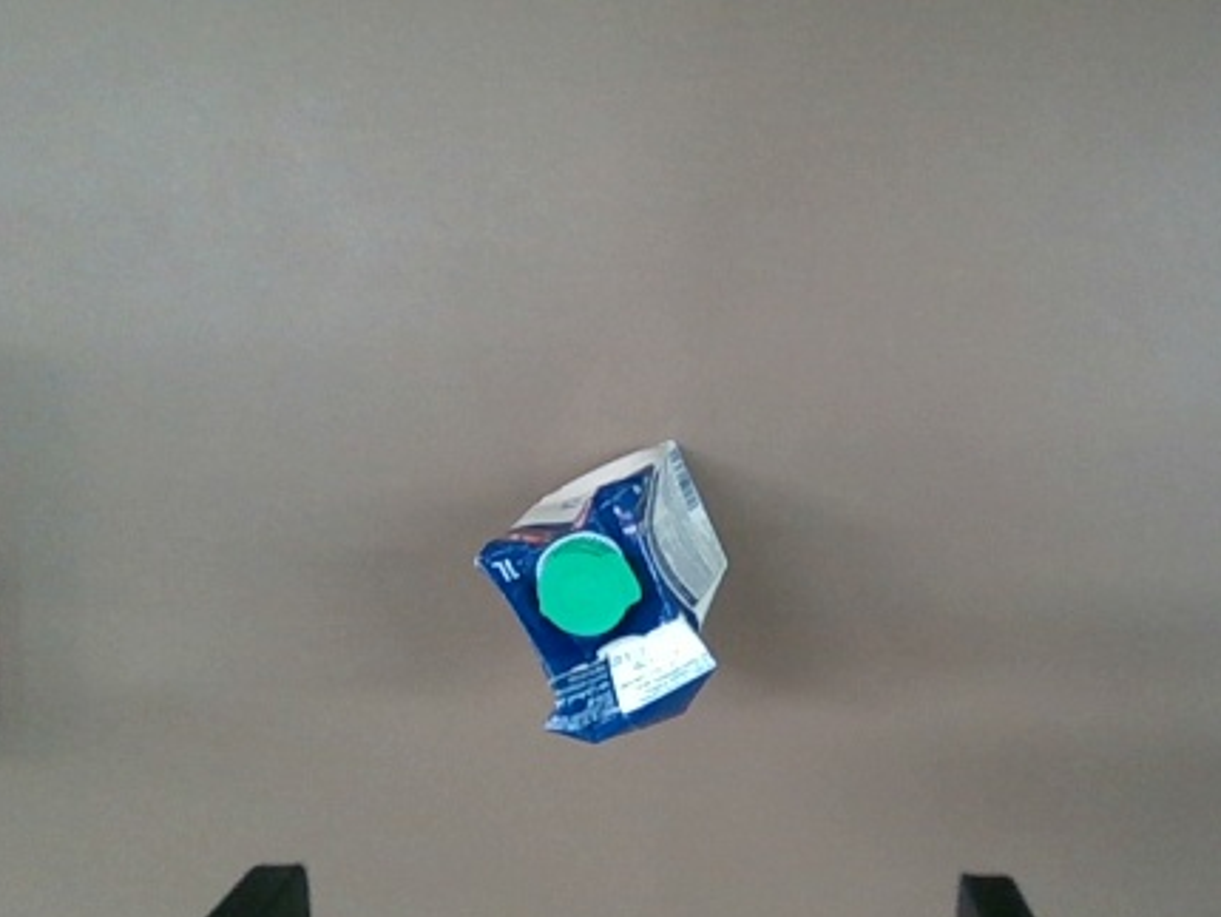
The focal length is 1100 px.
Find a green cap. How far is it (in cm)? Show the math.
Position in the image: (586, 583)
Endpoints: (538, 584), (637, 584)
Apparent span = 637 − 538 = 99 px
Physical span ≈ 3.5 cm
Distance from the camera = focal length × physical span ÷ apparent span = 1100 × 3.5 ÷ 99 = 38.9 cm
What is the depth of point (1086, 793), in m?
0.576
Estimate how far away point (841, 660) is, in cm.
57.0
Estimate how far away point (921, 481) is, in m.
0.558
